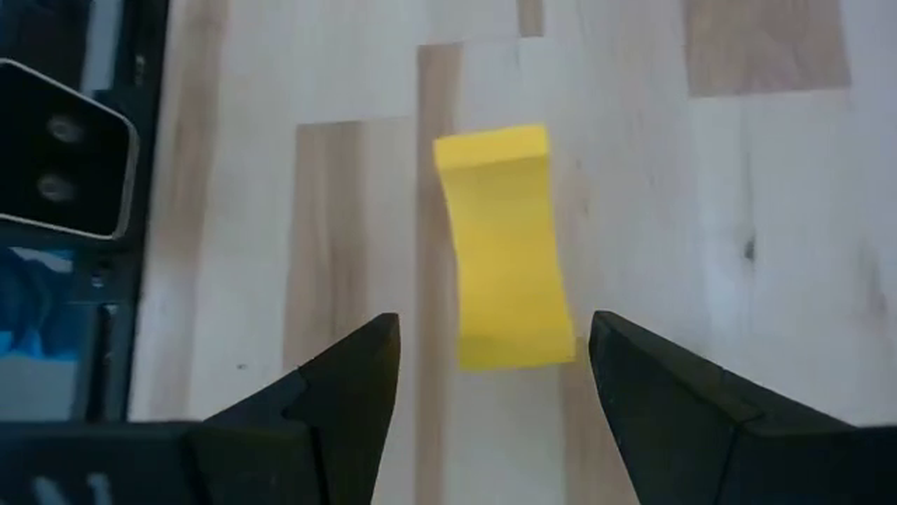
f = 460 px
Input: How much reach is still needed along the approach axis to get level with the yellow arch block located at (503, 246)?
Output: 2.3 centimetres
